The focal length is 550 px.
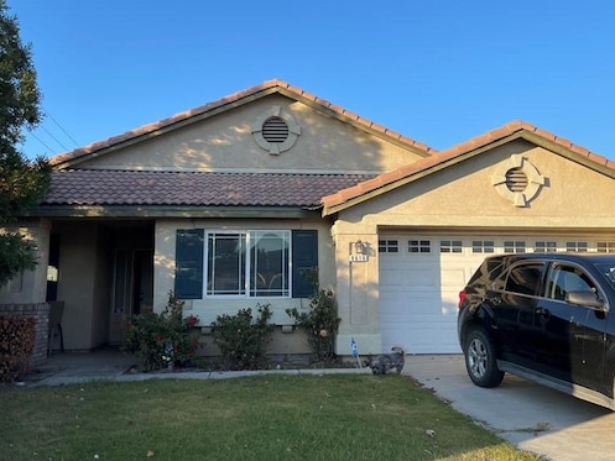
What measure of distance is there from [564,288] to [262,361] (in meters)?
5.46

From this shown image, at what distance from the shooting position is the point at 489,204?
10.3 metres

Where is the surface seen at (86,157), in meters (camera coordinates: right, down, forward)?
(-5.06, -1.67, 12.64)

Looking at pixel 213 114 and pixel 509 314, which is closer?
pixel 509 314

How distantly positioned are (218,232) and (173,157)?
3.37m

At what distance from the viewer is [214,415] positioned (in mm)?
6278

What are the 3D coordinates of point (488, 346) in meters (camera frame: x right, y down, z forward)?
(2.50, 1.61, 7.51)

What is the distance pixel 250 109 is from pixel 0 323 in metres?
7.15

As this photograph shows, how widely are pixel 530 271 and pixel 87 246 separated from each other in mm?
9256

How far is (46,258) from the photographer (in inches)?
415

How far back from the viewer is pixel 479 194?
10.3 m

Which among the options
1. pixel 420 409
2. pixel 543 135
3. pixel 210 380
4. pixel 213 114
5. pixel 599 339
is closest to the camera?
pixel 599 339

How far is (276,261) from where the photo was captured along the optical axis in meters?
10.7

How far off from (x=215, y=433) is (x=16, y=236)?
15.6 feet

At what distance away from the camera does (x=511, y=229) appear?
34.7ft

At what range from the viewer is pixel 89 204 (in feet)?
33.3

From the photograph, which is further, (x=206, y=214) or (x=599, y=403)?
(x=206, y=214)

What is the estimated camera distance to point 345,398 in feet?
23.5

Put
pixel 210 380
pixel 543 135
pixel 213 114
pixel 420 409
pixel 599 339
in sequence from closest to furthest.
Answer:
pixel 599 339 < pixel 420 409 < pixel 210 380 < pixel 543 135 < pixel 213 114

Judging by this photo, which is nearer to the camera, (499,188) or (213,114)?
(499,188)

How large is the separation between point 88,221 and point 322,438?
8.57 metres

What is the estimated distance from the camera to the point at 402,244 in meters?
10.9

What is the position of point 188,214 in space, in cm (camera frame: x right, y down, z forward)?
(-221, -30, 1024)
